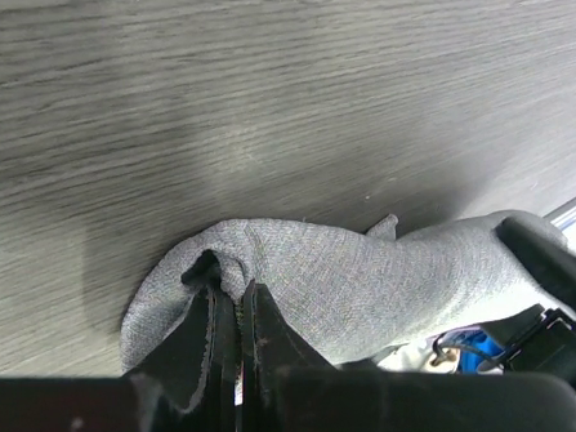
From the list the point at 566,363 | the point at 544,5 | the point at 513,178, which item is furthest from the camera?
the point at 566,363

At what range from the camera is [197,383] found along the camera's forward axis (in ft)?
0.235

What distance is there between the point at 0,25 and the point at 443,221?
0.272 metres

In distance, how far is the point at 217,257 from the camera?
139 mm

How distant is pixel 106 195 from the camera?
0.350ft

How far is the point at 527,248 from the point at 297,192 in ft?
0.250

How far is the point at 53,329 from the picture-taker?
12.9cm

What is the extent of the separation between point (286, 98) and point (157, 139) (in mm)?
35

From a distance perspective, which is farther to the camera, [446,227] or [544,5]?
[446,227]

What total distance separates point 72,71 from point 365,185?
0.420ft

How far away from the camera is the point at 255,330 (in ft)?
0.323

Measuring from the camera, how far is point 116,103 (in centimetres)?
9.2

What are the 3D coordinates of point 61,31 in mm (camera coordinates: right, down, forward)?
(-35, -28, 75)

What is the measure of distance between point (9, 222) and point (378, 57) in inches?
3.87

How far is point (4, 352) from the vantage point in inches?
4.84

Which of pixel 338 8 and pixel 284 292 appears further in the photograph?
pixel 284 292

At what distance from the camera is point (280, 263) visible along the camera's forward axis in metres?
0.157

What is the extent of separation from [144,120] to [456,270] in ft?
0.504

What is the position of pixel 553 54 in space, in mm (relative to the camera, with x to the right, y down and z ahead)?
(110, -67, 219)

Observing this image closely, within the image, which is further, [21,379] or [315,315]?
[315,315]

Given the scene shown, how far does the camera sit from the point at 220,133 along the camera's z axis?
117mm

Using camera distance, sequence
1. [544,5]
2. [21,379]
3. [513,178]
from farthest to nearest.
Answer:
[513,178] → [544,5] → [21,379]

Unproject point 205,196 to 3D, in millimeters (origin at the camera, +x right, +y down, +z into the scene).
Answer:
(-22, -5, 131)
